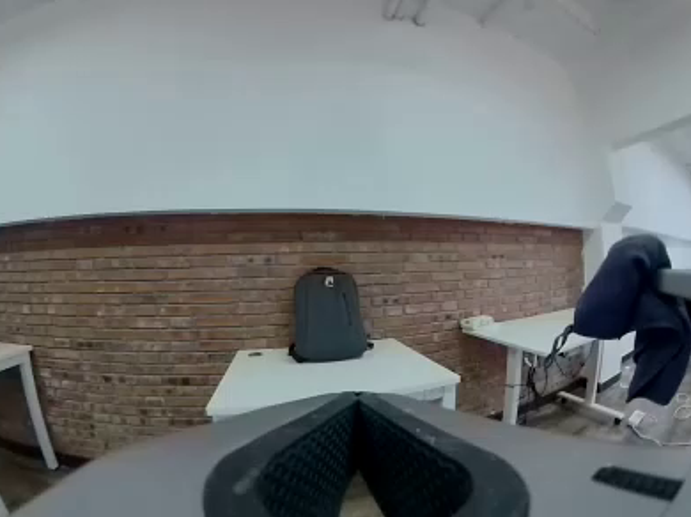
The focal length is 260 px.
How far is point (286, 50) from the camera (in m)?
1.137
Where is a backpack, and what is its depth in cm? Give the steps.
Position in the image: (328, 305)
Edge pixels: (295, 315), (360, 315)
Apparent span = 360 - 295 = 65 px
Physical span ~ 27.2 cm
Depth = focal length * physical span / apparent span = 260 * 27.2 / 65 = 108.8 cm
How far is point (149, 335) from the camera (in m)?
1.102
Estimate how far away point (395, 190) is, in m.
1.264
